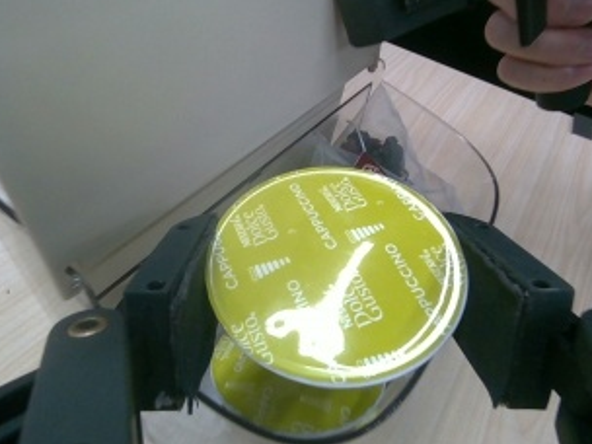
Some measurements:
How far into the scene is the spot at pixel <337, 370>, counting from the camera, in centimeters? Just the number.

6.9

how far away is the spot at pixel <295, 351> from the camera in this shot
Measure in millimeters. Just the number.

72

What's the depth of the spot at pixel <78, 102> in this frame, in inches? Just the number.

3.2

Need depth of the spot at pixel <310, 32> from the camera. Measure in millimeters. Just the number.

140

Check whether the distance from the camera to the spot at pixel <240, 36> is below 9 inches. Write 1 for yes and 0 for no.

1

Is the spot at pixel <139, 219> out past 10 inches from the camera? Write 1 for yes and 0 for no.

0

